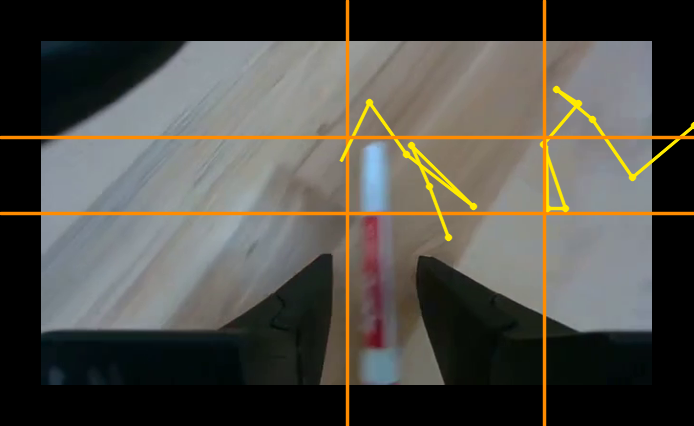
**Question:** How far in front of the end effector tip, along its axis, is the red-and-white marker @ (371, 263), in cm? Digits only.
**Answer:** 1.2

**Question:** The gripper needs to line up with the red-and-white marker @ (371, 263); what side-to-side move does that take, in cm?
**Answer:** 0.1 left

